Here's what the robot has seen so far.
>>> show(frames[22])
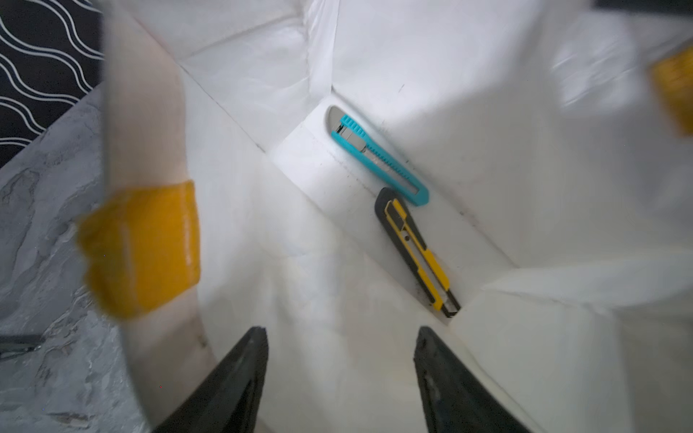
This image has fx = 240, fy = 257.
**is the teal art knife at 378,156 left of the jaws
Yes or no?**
No

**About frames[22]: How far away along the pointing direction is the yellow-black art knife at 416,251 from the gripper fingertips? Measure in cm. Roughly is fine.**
Approximately 16cm

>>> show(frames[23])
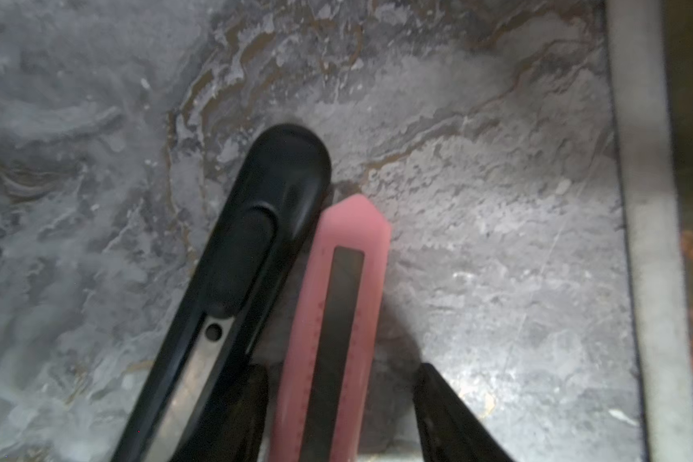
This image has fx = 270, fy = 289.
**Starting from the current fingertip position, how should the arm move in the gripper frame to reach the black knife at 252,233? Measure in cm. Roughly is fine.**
3cm to the left, 5cm up, 1cm forward

